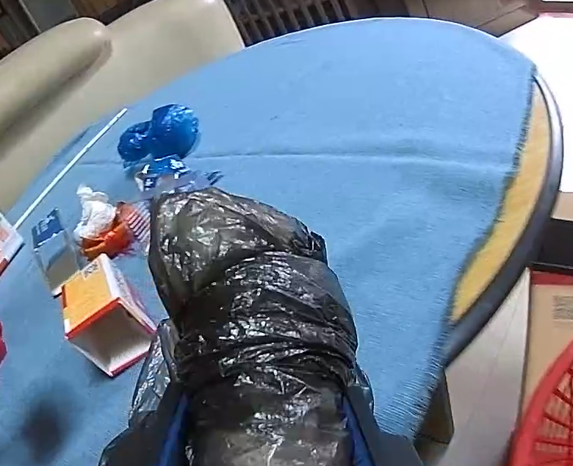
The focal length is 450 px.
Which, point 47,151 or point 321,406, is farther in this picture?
point 47,151

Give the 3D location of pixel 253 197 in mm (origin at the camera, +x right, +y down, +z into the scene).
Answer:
(-29, -32, 403)

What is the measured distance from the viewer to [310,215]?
0.348 m

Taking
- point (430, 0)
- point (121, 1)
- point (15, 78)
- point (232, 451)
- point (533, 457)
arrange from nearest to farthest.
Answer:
point (232, 451) → point (533, 457) → point (15, 78) → point (430, 0) → point (121, 1)

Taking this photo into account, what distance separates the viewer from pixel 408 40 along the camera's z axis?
1.873 feet

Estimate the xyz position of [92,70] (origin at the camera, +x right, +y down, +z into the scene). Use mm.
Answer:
(-416, -365, 878)

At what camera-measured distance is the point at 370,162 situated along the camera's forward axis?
0.372 m

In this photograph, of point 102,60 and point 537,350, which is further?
point 102,60

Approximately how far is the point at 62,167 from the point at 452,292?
757 mm

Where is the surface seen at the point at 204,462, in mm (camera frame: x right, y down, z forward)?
(-18, 52, 92)

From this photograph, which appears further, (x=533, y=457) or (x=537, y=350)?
(x=537, y=350)

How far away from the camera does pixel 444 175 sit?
32.1cm

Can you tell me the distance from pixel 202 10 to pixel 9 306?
89.6 cm

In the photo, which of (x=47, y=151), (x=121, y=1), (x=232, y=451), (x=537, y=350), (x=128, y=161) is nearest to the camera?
(x=232, y=451)

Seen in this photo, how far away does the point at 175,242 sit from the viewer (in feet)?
0.405

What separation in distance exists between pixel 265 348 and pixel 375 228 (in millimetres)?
215

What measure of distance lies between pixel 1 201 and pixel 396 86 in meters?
0.755

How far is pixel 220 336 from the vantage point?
10.8 centimetres

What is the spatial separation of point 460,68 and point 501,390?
23.25 inches

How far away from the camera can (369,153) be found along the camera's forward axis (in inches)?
15.17

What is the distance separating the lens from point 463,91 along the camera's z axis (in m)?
0.411

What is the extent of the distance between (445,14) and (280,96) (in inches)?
64.49

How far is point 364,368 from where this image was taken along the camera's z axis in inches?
8.94
